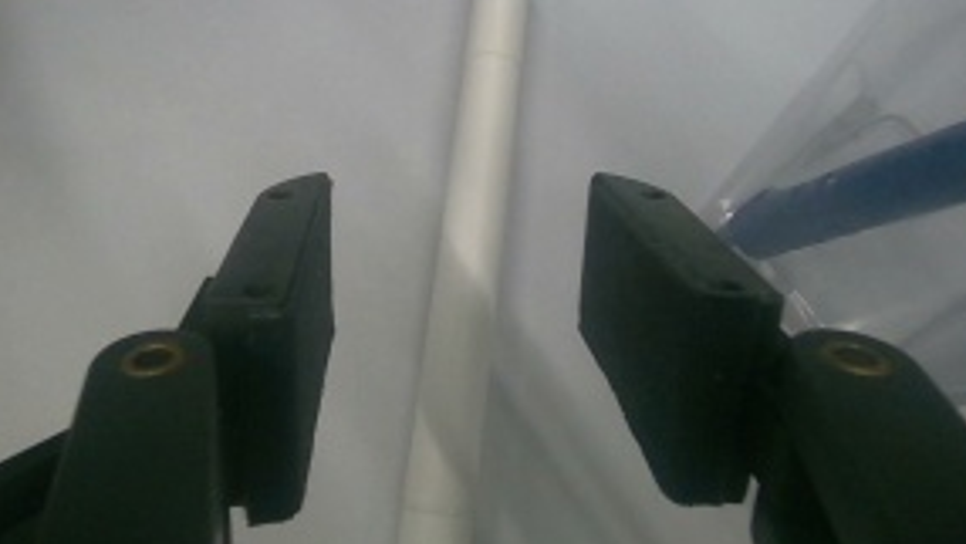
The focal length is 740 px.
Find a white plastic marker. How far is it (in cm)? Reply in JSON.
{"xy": [434, 538], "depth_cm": 12.6}
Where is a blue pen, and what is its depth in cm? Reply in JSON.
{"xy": [815, 211], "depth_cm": 12.3}
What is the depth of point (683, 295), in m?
0.07
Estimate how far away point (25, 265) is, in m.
0.17
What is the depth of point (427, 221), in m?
0.16
